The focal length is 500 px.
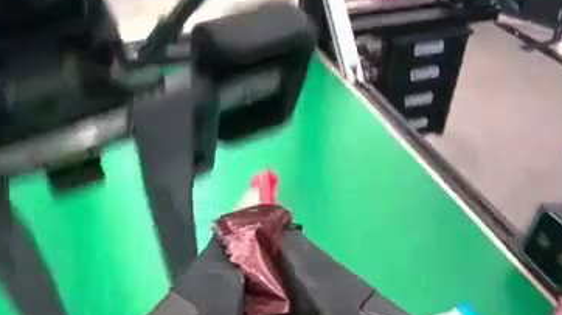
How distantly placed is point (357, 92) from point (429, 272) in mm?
261

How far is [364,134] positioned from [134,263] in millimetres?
261

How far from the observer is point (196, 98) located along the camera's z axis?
16.3 centimetres

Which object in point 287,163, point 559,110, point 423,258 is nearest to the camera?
point 423,258

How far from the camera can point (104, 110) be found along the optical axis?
6.06 inches

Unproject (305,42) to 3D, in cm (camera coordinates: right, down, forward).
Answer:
(0.7, -3.9, 17.3)

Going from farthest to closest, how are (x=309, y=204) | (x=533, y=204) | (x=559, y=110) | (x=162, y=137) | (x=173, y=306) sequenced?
(x=559, y=110) > (x=533, y=204) > (x=309, y=204) > (x=162, y=137) > (x=173, y=306)

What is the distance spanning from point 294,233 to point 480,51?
269.8 centimetres

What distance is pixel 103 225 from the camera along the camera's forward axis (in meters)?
0.392

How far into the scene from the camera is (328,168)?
1.520 feet

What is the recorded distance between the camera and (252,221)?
98mm

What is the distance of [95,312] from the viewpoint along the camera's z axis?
325 millimetres

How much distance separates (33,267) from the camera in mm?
131

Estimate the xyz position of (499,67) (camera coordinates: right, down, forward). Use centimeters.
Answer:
(97.7, -40.9, 243.6)

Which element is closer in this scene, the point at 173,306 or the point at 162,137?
the point at 173,306

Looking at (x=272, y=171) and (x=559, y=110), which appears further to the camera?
(x=559, y=110)

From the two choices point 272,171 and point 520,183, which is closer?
point 272,171

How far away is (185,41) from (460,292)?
44.8 centimetres

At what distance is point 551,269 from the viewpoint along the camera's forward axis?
0.354m

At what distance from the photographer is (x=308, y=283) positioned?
7.8 centimetres

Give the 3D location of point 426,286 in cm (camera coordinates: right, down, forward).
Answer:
(9.7, 8.8, 35.7)

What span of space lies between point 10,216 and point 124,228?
266mm

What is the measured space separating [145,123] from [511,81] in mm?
2426
